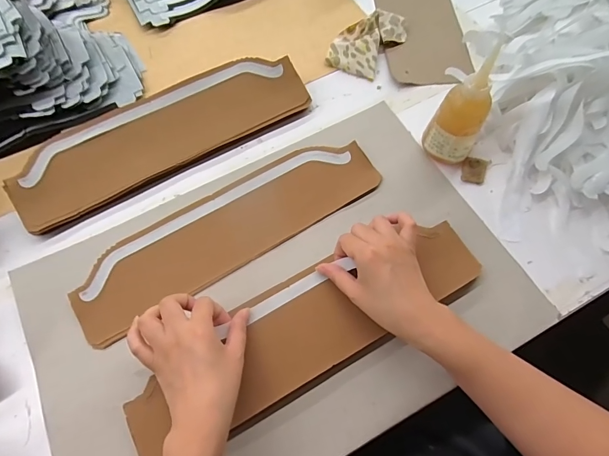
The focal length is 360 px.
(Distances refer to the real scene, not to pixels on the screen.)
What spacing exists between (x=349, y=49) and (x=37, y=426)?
2.065ft

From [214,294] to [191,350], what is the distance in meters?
0.092

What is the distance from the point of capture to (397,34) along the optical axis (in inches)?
22.91

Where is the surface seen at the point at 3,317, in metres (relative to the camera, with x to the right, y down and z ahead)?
(-0.355, 0.106, 0.425)

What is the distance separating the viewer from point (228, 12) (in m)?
0.627

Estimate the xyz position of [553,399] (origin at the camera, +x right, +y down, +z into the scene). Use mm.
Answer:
(228, 157, 337)

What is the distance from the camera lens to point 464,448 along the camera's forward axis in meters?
0.462

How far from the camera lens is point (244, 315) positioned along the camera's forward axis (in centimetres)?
39.9

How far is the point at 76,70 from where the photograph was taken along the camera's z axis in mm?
537

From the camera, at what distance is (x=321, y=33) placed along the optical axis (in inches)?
23.85

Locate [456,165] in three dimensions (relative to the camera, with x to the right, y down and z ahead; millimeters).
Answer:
(205, -84, 496)

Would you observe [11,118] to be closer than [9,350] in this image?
No

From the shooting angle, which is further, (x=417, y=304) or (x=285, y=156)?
(x=285, y=156)

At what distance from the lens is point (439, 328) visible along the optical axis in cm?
34.6

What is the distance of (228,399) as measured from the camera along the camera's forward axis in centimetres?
32.5

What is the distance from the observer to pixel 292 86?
1.751ft

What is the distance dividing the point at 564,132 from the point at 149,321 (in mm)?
527

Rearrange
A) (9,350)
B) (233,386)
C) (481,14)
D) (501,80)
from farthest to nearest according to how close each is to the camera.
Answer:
(481,14) → (501,80) → (9,350) → (233,386)

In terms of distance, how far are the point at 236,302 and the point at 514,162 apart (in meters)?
0.391

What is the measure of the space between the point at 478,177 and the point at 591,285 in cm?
17.7

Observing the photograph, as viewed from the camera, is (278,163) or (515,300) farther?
(278,163)

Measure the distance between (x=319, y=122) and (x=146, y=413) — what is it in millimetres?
425

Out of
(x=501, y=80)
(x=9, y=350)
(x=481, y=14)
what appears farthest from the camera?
(x=481, y=14)
